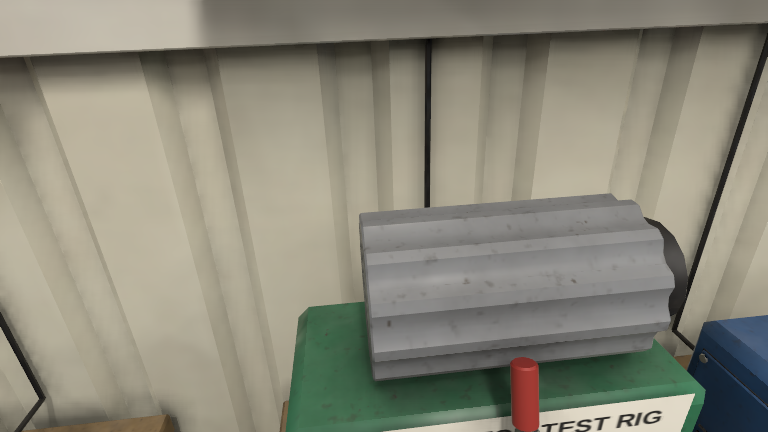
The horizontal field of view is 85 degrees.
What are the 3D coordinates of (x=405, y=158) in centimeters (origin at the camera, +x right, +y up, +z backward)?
(2.9, 7.7, -56.5)

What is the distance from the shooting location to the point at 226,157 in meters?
0.56

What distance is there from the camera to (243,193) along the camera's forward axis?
561 millimetres

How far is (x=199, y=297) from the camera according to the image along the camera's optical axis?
24.46 inches

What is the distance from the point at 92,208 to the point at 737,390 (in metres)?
0.77

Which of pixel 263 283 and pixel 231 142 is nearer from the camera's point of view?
pixel 231 142

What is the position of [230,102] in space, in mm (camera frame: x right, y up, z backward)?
(-185, 137, -511)

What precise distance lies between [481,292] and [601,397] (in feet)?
0.47

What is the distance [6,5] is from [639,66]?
73.1 centimetres

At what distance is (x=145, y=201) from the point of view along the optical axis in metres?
0.55

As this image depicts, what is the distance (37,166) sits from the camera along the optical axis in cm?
53.9

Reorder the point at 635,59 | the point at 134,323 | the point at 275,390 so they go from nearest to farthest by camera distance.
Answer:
the point at 635,59, the point at 134,323, the point at 275,390

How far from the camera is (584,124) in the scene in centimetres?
57.2

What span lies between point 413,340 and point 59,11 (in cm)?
46.9

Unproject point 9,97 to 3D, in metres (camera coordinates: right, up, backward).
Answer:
(-0.444, 0.141, -0.502)

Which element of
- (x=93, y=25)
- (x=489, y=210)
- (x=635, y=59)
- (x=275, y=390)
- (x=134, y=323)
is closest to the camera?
(x=489, y=210)

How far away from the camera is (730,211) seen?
0.69m

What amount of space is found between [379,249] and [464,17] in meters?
0.31

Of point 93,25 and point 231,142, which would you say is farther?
point 231,142

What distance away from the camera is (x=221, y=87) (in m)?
0.51

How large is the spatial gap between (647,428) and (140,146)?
0.60m

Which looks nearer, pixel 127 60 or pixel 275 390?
pixel 127 60

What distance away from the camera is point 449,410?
0.32m
